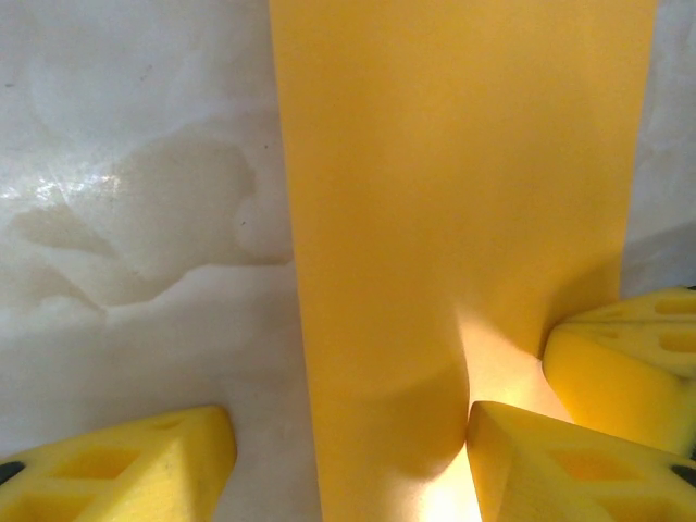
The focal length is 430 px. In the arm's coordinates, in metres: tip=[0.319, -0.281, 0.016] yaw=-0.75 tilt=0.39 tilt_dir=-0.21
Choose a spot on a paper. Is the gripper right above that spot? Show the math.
Paper: at (457, 218)
Where the gripper would land: (339, 412)
Error right in the image ≈ 0.026 m
Error up in the image ≈ 0.044 m
Image right, in the arm's axes = (cos(yaw), sin(yaw)) = (cos(-0.75), sin(-0.75)) = (0.732, -0.682)
Image up, in the arm's axes = (-sin(yaw), cos(yaw)) = (0.682, 0.732)
Move = error right · image right + error up · image up = 0.026 · (0.732, -0.682) + 0.044 · (0.682, 0.732) = (0.049, 0.014) m
Goal = tip + move = (0.319, -0.281) + (0.049, 0.014) = (0.368, -0.267) m
Distance to move = √(0.049² + 0.014²) = 0.051 m
Lined up (within 0.02 m)? 0.051 ≥ 0.02, so no
